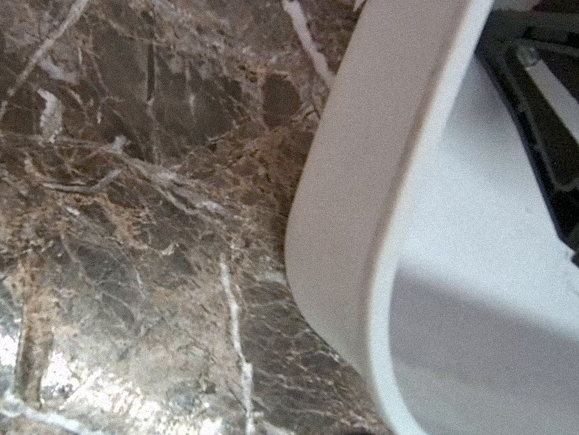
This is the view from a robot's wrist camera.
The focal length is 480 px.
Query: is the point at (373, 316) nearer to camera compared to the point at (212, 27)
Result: yes
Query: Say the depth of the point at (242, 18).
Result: approx. 16.4 centimeters
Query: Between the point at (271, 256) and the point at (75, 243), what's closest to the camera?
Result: the point at (75, 243)
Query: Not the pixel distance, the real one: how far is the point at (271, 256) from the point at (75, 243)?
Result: approx. 7.4 centimeters
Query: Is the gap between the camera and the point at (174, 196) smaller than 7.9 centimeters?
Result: no
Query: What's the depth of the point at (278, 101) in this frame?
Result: approx. 17.7 centimeters
